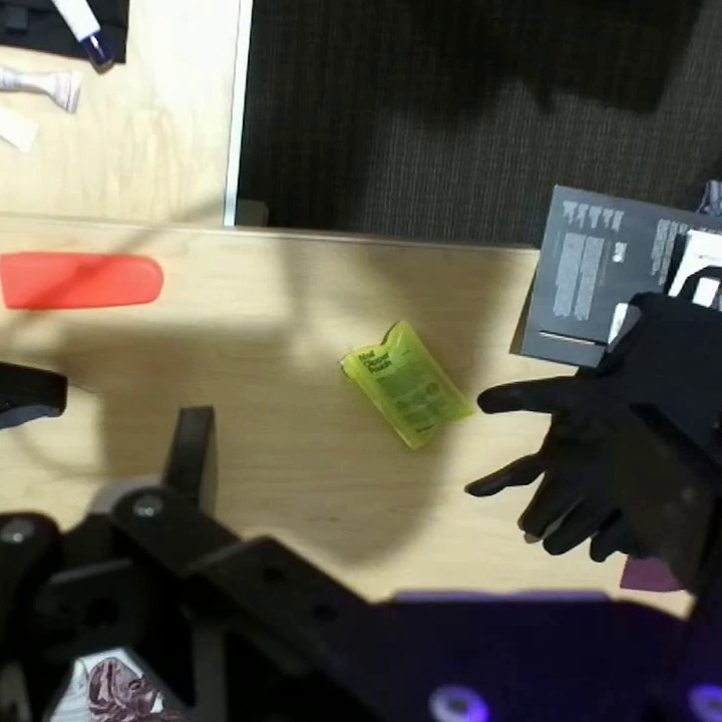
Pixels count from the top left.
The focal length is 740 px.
As seen in the frame, should the yellow-green printed packet be carried up or down to reach the red-capped tube?
=> up
the spot where the dark grey printed card at x=584, y=272 is: what camera-relative move (left/right, up/down, forward/back) gets the drawer tray at x=147, y=151 there? Give it in centimetres. No need to be exact. Positive means right and up and forward.
=> 33, -10, -5
With the yellow-green printed packet as the reference, is the red-capped tube to its left or right in the image?
=> left
Is the yellow-green printed packet more than 3 cm in width?
=> Yes
